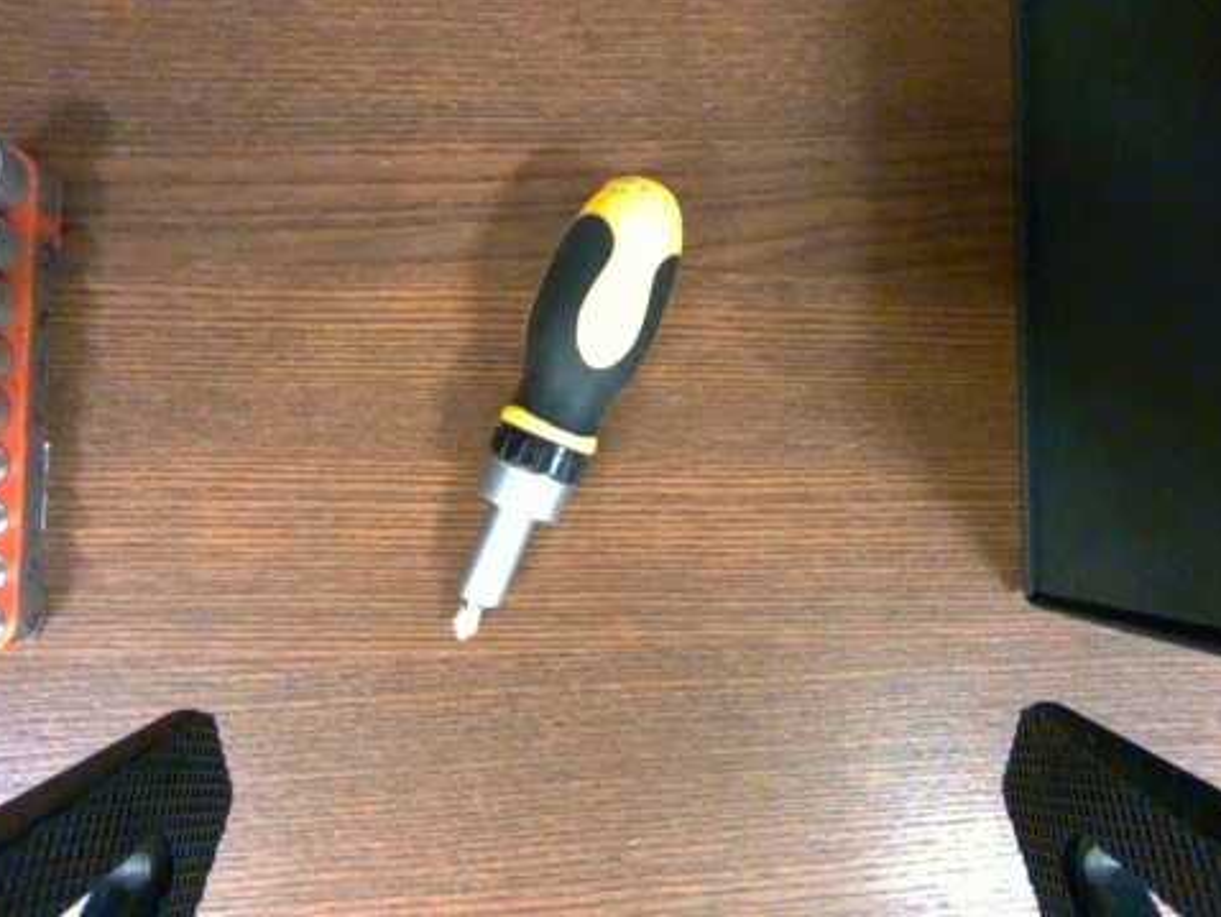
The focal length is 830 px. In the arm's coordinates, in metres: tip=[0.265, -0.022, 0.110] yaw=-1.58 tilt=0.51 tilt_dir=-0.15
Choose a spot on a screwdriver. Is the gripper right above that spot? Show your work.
Screwdriver: pixel (606, 287)
Going straight down, the gripper lands at: (580, 608)
Gap right in the picture ≈ 0.004 m
Gap up in the picture ≈ 0.077 m
Picture right, in the arm's axes = (cos(yaw), sin(yaw)) = (cos(-1.58), sin(-1.58)) = (-0.009, -1.000)
Picture up, in the arm's axes = (-sin(yaw), cos(yaw)) = (1.000, -0.009)
Move = gap right * picture right + gap up * picture up = 0.004 * (-0.009, -1.000) + 0.077 * (1.000, -0.009) = (0.077, -0.005) m
Goal = tip + move = (0.265, -0.022) + (0.077, -0.005) = (0.342, -0.027) m
Distance to move = sqrt(0.077^2 + (-0.005)^2) = 0.077 m
Lined up (within 0.02 m)? 0.077 >= 0.02, so no
